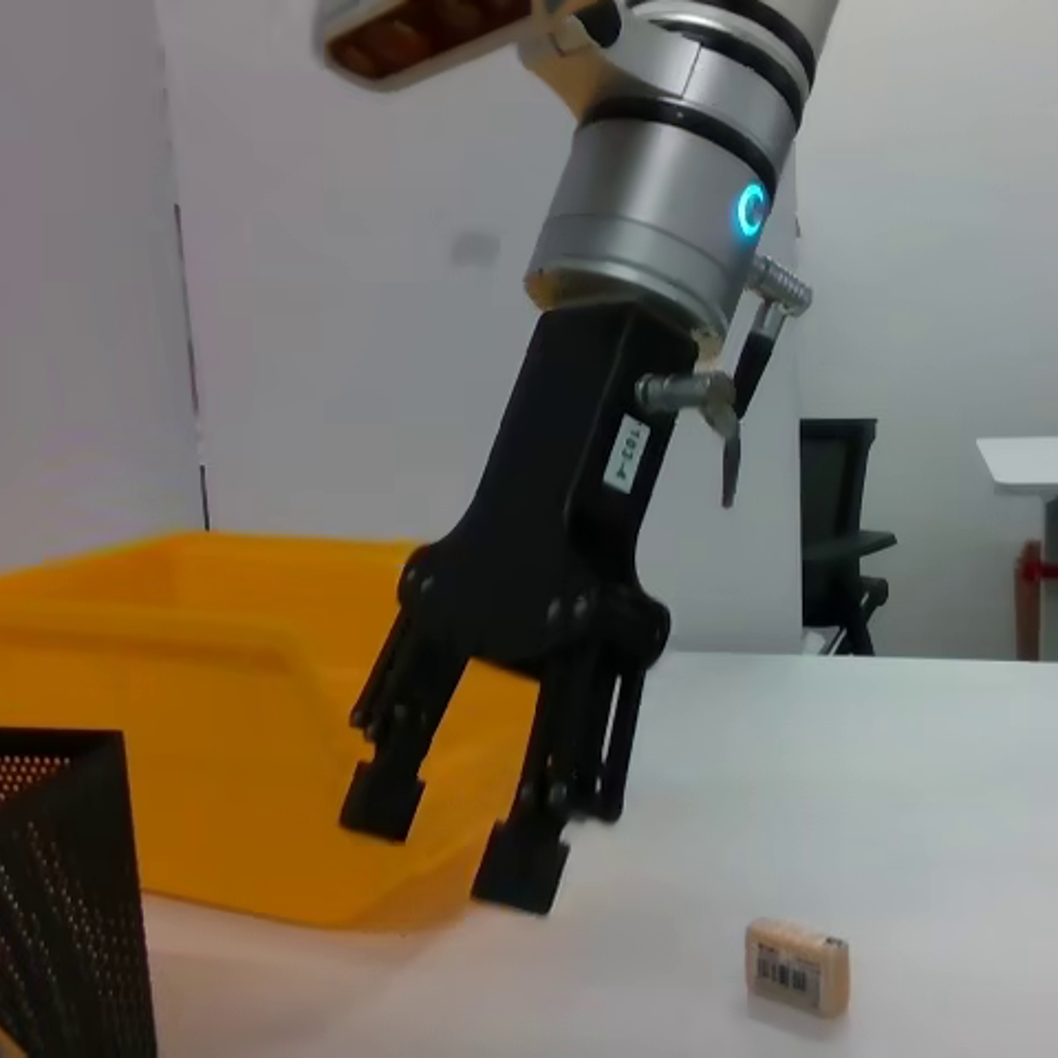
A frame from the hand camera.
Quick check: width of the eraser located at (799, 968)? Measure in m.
0.024
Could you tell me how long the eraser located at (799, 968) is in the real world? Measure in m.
0.034
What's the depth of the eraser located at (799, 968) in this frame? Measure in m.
0.422
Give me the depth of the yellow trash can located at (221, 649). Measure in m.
0.474
